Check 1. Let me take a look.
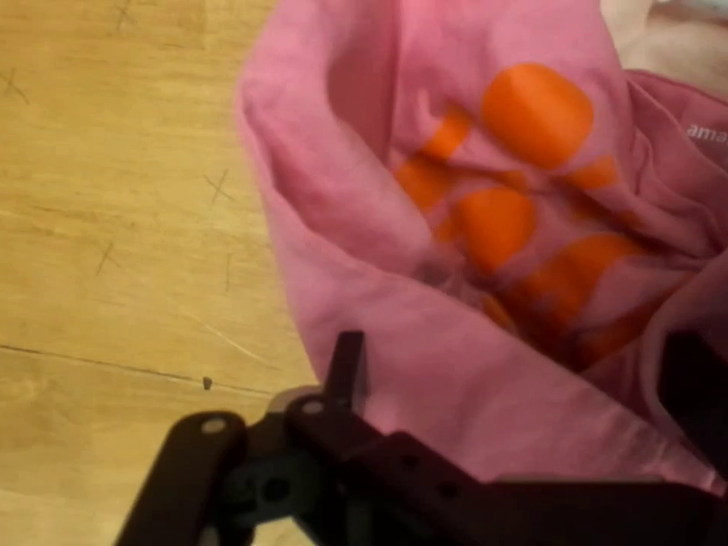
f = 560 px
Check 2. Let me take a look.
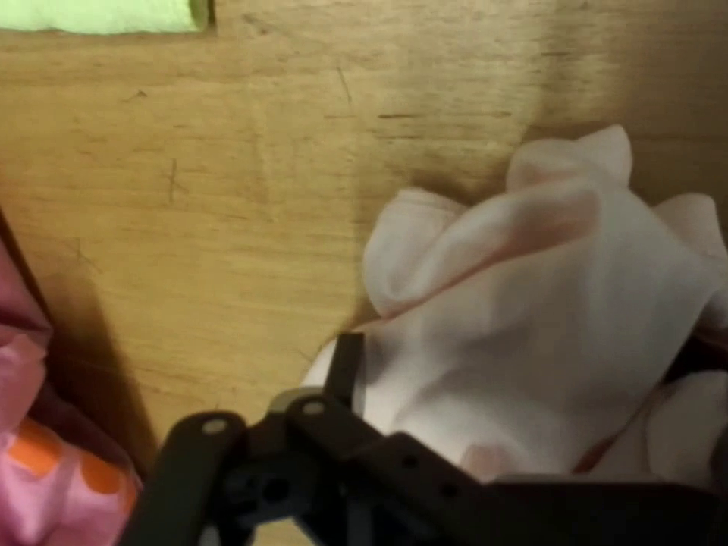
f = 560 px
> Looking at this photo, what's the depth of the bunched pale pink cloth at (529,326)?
0.139 m.
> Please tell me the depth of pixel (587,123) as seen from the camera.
0.148 m.
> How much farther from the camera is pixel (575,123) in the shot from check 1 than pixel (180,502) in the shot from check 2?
0.081 m.
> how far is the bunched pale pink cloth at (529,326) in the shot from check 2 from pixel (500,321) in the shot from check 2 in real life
0.008 m.
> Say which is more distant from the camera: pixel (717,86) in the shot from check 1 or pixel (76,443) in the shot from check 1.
Pixel (76,443) in the shot from check 1.
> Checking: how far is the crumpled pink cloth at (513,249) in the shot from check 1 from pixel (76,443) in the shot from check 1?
0.246 m.
